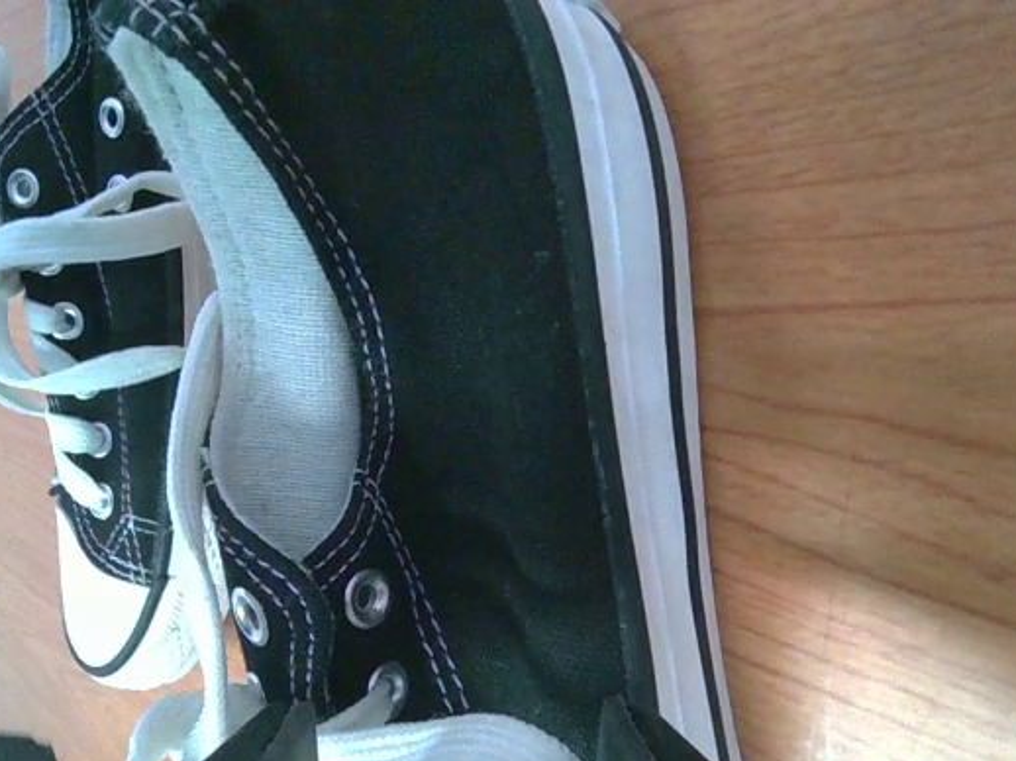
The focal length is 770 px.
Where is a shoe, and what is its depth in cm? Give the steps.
Location: (436, 406)
Endpoints: (169, 475), (697, 457)
Span in pixels = √((697 − 169)² + (475 − 457)²) = 528 px
Physical span ≈ 8.1 cm
Depth = focal length × physical span ÷ span in pixels = 770 × 8.1 ÷ 528 = 11.8 cm
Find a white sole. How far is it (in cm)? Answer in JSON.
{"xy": [624, 171], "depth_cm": 10.7}
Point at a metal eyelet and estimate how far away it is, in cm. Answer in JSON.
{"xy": [365, 599], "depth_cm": 12.3}
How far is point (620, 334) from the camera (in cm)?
10.8
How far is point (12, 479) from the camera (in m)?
0.413
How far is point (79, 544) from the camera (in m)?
0.224
